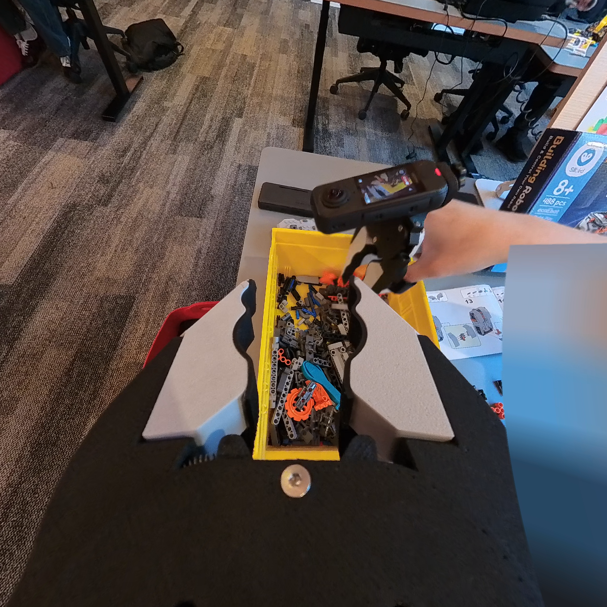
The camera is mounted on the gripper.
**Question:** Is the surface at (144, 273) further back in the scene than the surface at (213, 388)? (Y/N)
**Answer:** Y

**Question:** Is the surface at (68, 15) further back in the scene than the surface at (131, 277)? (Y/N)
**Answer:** Y

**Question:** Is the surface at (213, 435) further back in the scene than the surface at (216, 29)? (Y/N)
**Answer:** N

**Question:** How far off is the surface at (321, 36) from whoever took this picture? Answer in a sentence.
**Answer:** The distance between the lens and the surface at (321, 36) is 143.1 cm.

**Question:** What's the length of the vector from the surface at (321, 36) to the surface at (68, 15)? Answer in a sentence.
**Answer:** The vector from the surface at (321, 36) to the surface at (68, 15) has a length of 176.3 cm.

